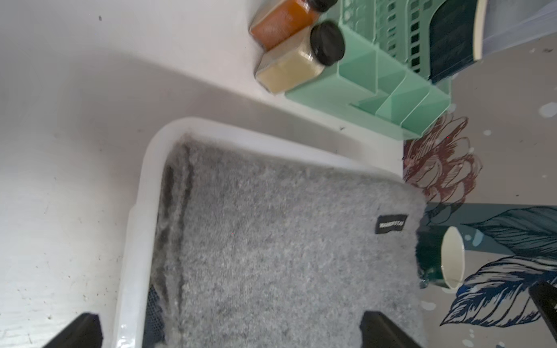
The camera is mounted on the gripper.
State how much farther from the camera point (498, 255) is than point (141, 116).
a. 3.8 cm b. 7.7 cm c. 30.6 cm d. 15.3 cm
c

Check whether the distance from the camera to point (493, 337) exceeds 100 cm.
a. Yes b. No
b

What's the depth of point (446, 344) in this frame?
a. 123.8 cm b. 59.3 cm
b

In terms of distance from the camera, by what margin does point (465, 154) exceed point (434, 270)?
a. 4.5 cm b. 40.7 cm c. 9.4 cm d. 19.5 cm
d

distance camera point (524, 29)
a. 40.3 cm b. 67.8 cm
a

